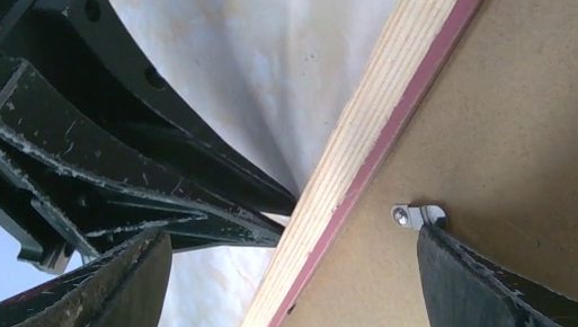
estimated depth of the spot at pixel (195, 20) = 9 in.
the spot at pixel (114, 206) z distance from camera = 8 in.
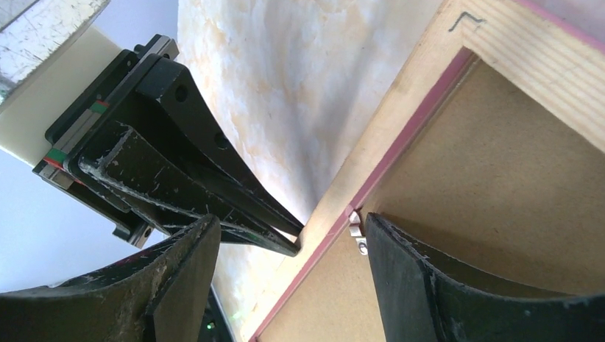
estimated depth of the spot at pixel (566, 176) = 3 in.
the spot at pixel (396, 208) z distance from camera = 5 in.
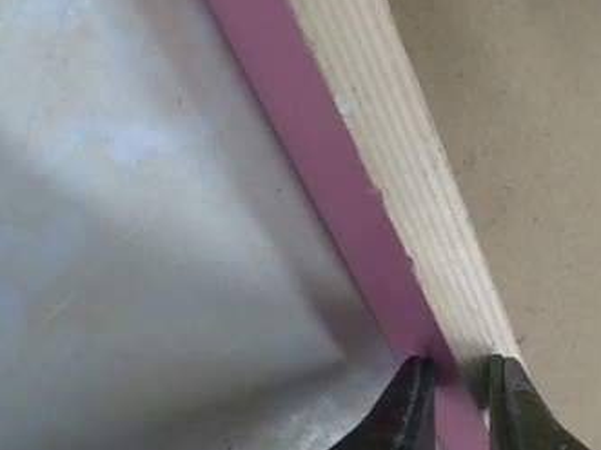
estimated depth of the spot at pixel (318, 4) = 4 in.
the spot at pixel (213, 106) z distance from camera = 5 in.
